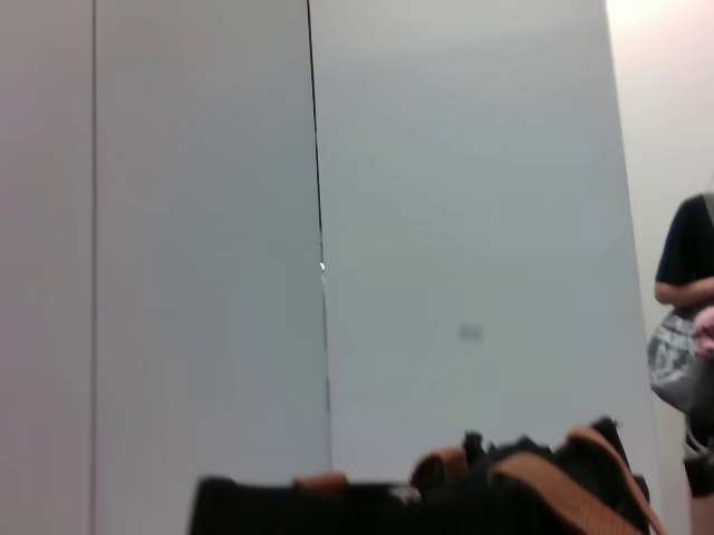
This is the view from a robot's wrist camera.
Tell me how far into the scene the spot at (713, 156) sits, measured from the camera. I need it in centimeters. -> about 229.9 centimeters
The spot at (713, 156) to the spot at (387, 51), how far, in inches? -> about 70.1 inches
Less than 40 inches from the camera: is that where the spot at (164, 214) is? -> yes
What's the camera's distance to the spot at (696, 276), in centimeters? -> about 186.8 centimeters
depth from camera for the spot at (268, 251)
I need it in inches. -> about 33.8 inches
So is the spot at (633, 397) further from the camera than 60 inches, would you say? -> no
